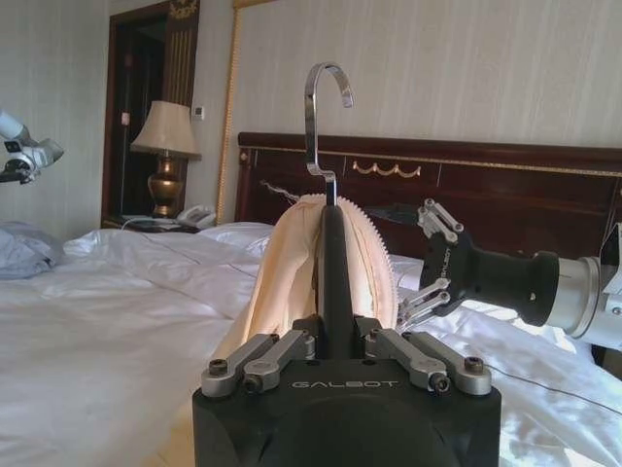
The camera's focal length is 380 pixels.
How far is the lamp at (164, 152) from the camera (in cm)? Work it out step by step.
Real size ≈ 62.8 cm
Edges: (153, 101), (176, 200)
Apparent size = √((176 - 153)² + (200 - 101)²) = 102 px
Distance = focal length · real size / apparent size = 380 · 62.8 / 102 = 234.0 cm
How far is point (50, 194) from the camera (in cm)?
312.2
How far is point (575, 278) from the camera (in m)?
0.32
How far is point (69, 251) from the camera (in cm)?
145.5
